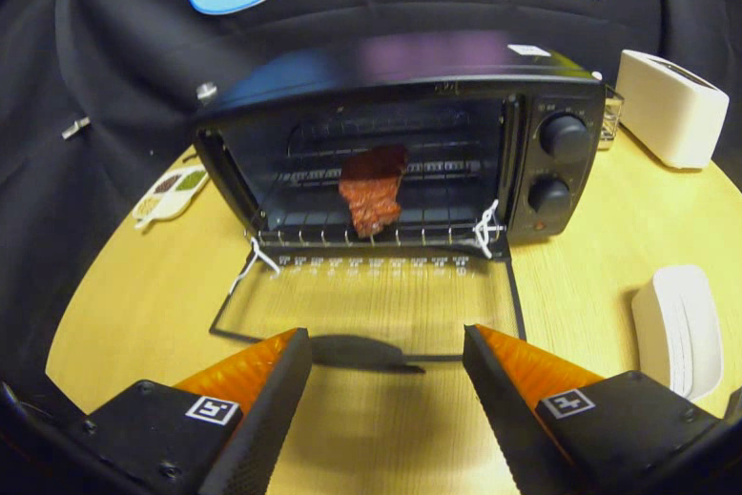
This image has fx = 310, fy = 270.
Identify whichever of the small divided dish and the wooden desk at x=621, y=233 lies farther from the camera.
The small divided dish
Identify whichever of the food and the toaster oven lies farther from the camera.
The toaster oven
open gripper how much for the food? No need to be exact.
0.05 m
